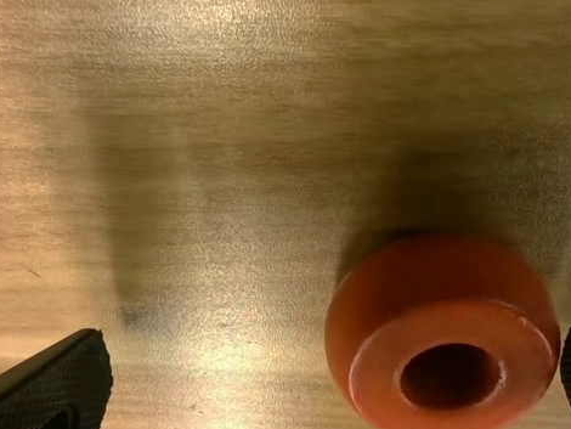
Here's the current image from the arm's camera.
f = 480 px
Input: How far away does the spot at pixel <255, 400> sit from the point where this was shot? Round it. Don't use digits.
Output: Twelve centimetres.
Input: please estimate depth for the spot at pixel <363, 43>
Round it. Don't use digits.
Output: Seven centimetres.
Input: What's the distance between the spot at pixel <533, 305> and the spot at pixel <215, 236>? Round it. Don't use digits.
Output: Six centimetres.
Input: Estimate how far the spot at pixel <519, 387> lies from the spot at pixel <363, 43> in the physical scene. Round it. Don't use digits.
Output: Seven centimetres.
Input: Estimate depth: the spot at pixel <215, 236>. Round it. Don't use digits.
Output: Ten centimetres.
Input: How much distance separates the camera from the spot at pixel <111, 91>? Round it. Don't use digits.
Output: Eight centimetres.
